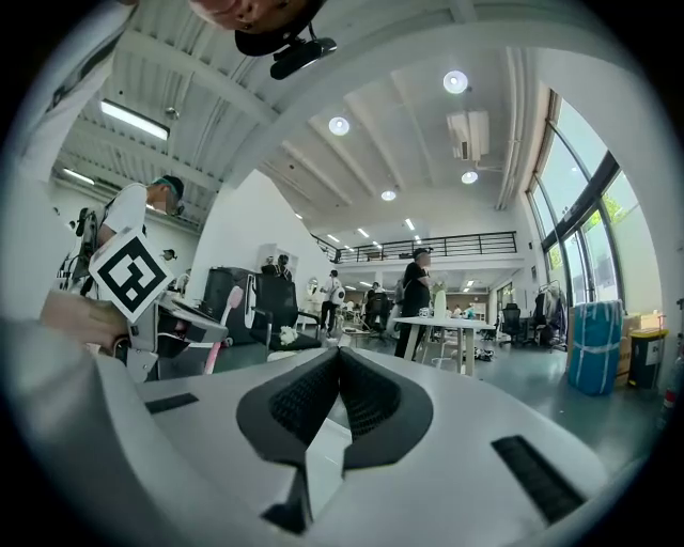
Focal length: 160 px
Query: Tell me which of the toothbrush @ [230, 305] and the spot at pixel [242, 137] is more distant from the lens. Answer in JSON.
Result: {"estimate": "spot at pixel [242, 137]"}
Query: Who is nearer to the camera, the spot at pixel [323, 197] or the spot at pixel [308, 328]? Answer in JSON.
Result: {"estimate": "spot at pixel [308, 328]"}
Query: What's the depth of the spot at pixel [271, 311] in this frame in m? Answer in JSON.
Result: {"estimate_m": 1.40}
